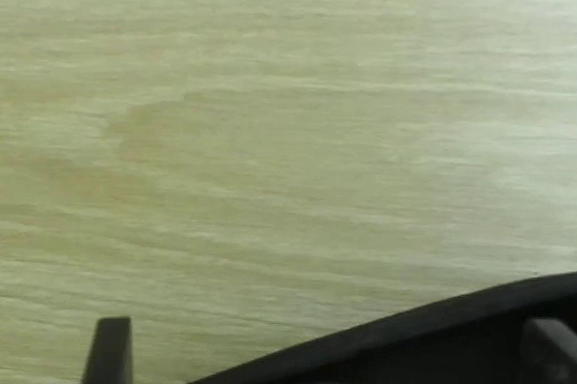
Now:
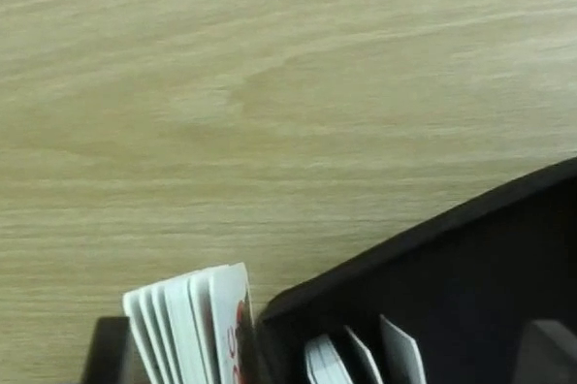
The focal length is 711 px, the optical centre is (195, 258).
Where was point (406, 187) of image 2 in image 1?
[316, 284]
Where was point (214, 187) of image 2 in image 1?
[66, 242]
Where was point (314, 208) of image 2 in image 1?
[192, 292]
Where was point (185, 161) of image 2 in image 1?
[33, 201]
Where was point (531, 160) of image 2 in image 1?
[479, 274]
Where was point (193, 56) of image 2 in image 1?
[68, 69]
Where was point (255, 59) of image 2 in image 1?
[147, 86]
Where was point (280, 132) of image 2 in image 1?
[164, 184]
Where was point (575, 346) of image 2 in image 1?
on the gripper
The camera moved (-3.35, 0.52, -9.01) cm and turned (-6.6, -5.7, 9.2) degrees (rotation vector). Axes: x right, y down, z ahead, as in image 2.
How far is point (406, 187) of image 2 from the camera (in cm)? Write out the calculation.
Same point in image 1: (316, 284)
Lens distortion: small
With the camera's turn undone = (316, 284) rotated by (6.6, 5.7, -9.2) degrees = (387, 176)
Shift in x = 387 − 406 = -19 px
Pixels from centre = 387 − 195 = 192 px
Depth = (focal length × move right − pixels from centre × move ahead) ÷ shift = (711 × (-3.35) − 192 × (-9.01)) ÷ (-19) = (-2381.85 − (-1729.92)) ÷ (-19) = -651.93 ÷ (-19) = 34.3 cm
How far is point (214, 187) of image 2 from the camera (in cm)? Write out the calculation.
Same point in image 1: (66, 242)
Lens distortion: small
With the camera's turn undone = (66, 242) rotated by (6.6, 5.7, -9.2) degrees = (130, 176)
Shift in x = 130 − 214 = -84 px
Pixels from centre = 130 − 195 = -65 px
Depth = (focal length × move right − pixels from centre × move ahead) ÷ shift = (711 × (-3.35) − (-65) × (-9.01)) ÷ (-84) = (-2381.85 − 585.65) ÷ (-84) = -2967.5 ÷ (-84) = 35.3 cm
